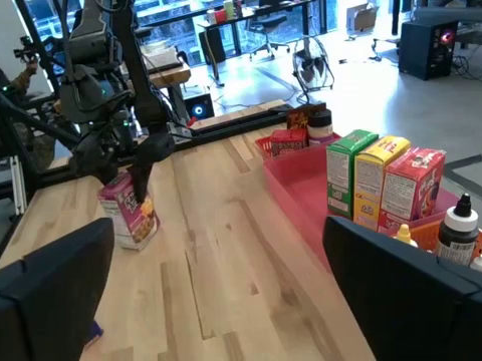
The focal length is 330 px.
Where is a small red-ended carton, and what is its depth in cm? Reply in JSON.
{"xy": [415, 171], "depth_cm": 39.0}
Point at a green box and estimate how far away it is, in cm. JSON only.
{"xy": [352, 143], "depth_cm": 47.4}
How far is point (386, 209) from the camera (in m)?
0.43
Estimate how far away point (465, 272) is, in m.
0.07
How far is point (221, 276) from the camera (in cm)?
48.0
